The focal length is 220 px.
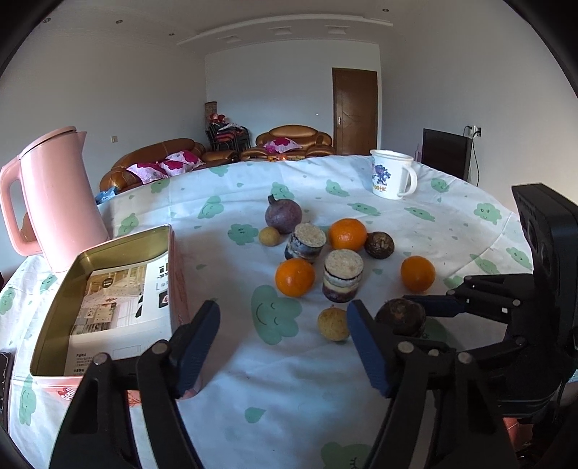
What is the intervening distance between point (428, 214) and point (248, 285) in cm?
36.5

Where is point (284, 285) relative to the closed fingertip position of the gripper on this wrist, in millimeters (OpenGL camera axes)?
(2, 1, -62)

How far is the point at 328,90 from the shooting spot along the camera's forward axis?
134.17 inches

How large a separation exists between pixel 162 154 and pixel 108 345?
124.72 inches

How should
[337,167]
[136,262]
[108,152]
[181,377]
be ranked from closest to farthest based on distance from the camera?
[181,377] < [136,262] < [337,167] < [108,152]

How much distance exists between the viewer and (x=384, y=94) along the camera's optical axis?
3080 mm

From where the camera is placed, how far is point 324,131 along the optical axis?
3.849 meters

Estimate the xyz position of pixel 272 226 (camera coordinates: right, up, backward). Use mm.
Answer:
(-14, 28, -299)

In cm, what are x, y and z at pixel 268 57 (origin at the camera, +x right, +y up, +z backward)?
(-28.4, 376.5, -316.6)

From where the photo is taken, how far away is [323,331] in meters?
0.158

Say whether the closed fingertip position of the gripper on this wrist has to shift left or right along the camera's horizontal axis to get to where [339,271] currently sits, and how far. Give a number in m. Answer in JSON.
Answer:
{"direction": "right", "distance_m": 0.049}

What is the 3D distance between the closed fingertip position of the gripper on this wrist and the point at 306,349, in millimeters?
53

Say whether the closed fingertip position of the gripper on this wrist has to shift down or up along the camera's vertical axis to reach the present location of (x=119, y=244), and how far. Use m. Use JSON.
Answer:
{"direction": "up", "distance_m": 0.038}

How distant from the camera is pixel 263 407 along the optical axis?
0.116 metres

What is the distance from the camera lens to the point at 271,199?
28.7cm

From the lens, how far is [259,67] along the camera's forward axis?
10.843 ft

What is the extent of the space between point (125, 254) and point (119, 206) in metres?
0.204

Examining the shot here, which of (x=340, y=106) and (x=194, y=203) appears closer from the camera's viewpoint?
(x=194, y=203)

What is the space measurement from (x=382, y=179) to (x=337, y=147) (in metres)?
4.115

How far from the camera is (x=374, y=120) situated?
358.3 centimetres

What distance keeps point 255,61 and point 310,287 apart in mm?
4865

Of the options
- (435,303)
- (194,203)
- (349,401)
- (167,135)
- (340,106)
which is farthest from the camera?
(340,106)

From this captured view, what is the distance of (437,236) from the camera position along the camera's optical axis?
0.954 ft

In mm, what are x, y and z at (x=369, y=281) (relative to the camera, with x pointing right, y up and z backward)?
(91, -37, -218)

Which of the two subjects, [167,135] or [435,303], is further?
[167,135]

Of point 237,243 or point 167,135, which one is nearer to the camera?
point 237,243

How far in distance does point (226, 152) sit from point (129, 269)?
3646mm
